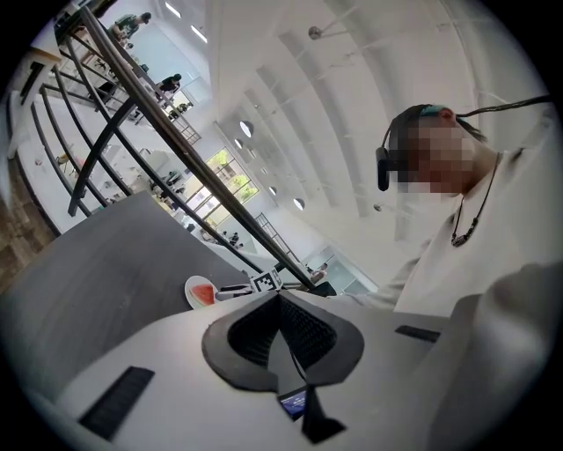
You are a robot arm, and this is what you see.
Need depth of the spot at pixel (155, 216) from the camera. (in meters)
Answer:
~0.400m
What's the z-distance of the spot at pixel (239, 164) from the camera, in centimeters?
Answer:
~610.2cm
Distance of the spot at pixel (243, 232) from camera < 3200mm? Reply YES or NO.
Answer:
NO
